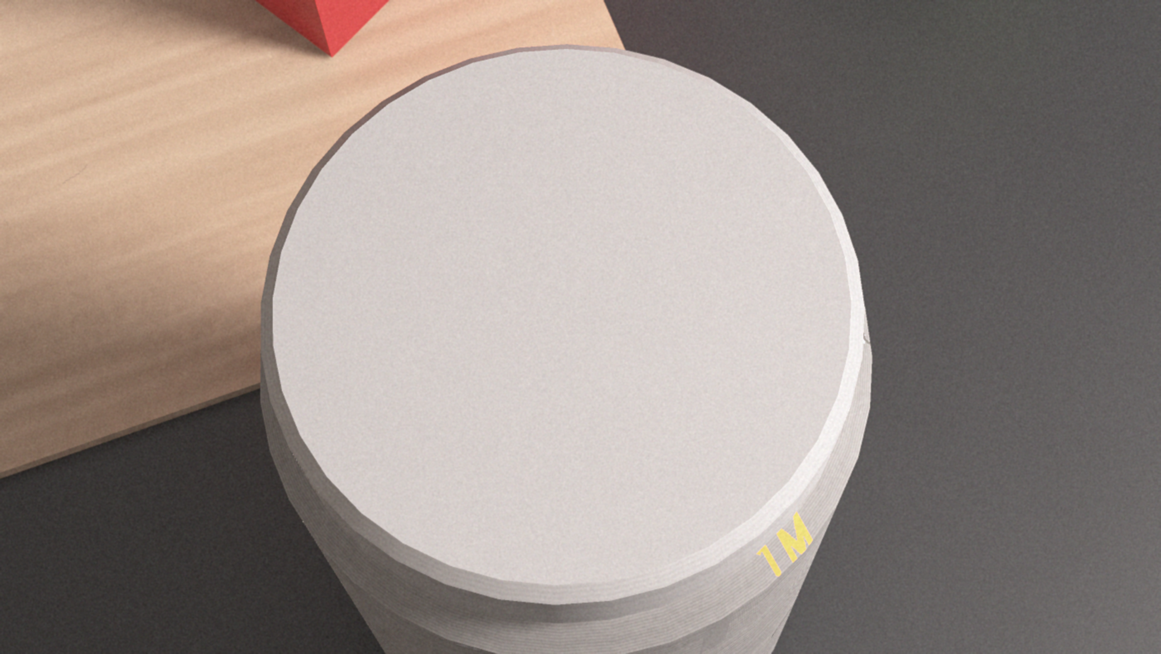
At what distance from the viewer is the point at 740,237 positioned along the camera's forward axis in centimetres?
23.0

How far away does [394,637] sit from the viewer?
0.260 m

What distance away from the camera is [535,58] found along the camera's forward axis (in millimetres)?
241

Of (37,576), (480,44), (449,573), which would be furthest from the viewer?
(480,44)

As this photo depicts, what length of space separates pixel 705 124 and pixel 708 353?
1.34 inches

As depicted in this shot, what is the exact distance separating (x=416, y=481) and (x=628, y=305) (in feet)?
0.119

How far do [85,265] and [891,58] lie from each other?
183 millimetres

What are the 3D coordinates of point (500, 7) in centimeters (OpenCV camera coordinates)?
(-1.8, -7.3, 38.9)

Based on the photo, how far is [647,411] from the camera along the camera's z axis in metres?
0.221

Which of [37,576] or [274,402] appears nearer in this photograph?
[274,402]

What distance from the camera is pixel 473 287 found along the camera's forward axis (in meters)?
0.228

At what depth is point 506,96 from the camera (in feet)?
0.784

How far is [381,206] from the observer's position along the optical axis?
23.3cm

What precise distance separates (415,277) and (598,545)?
0.044 metres

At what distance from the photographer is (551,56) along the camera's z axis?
0.241 metres

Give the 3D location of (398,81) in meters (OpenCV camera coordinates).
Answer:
(-0.041, -0.055, 0.382)

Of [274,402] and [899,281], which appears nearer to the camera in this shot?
[274,402]

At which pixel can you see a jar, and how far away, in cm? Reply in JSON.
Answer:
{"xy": [565, 360], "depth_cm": 22.4}
